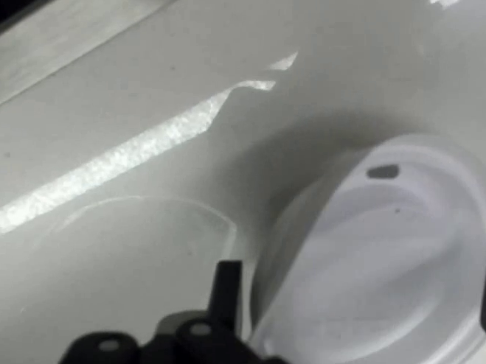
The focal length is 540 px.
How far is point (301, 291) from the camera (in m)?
0.167
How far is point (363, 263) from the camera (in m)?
0.165
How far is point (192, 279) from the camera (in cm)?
19.1
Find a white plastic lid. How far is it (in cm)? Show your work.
Location: (383, 279)
Opposite edges: (288, 205), (479, 325)
Size in the image = √((479 − 288)² + (325 − 205)²) = 226 px
Actual size ≈ 7.1 cm
Depth = focal length × actual size ÷ size in the image = 540 × 7.1 ÷ 226 = 17.0 cm
